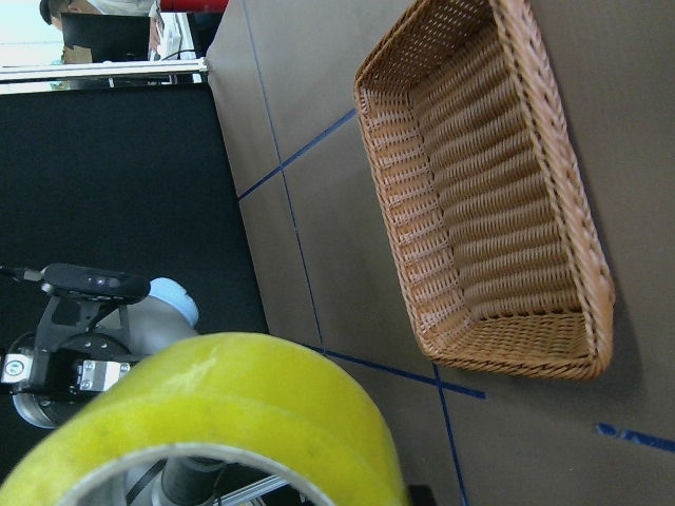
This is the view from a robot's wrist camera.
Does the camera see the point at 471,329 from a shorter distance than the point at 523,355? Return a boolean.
False

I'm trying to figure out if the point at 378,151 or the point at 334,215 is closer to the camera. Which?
the point at 378,151

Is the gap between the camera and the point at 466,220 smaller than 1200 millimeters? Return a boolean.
True

